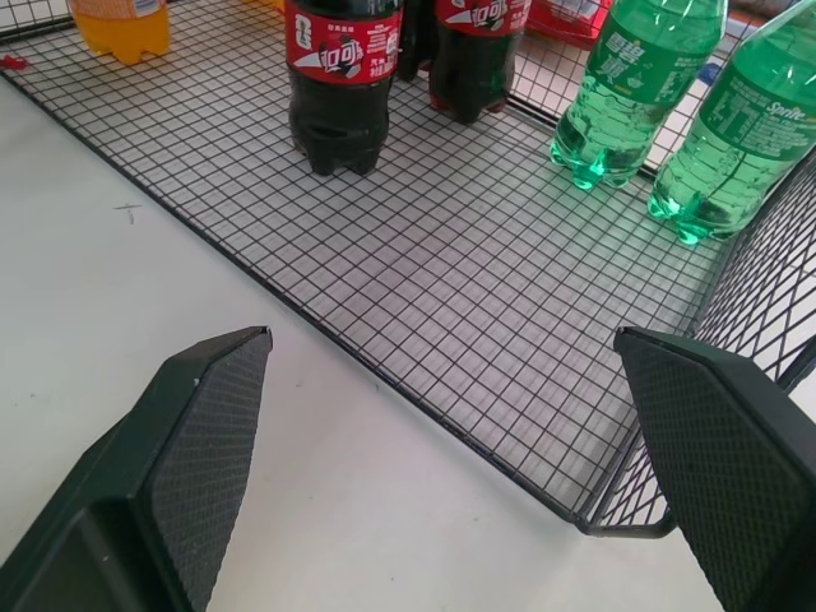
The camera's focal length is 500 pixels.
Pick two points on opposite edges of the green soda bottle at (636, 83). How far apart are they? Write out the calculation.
True size: about 5.8 cm
Edge pixels: (590, 55), (674, 107)
Size in the image = sqrt((674 - 590)^2 + (107 - 55)^2) = 99 px
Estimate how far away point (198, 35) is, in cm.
40.5
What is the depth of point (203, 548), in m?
0.069
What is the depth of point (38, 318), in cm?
22.8
